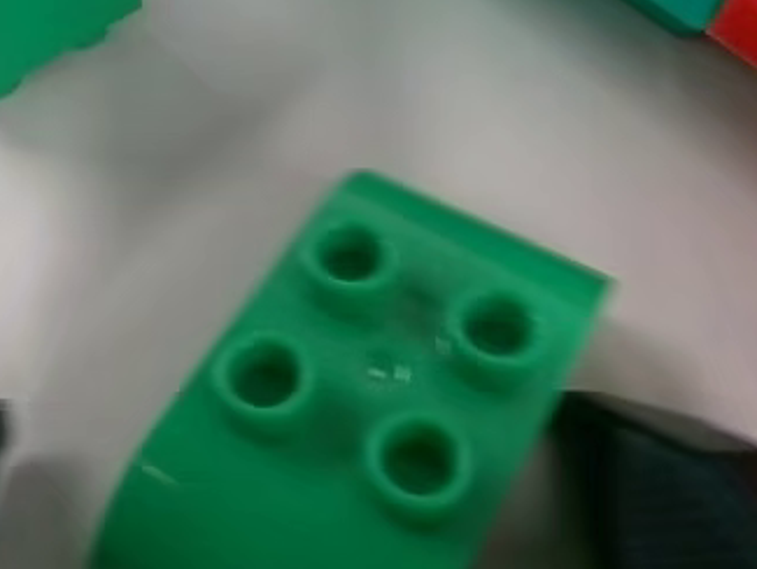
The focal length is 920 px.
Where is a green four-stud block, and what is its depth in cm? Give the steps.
Position in the image: (352, 460)
Edge pixels: (194, 370), (486, 535)
Apparent size = √((486 − 194)² + (535 − 370)²) = 335 px
Physical size ≈ 3.0 cm
Depth = focal length × physical size / apparent size = 920 × 3.0 / 335 = 8.2 cm
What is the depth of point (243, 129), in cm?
12.3
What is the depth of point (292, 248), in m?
0.094
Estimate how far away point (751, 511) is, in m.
0.068
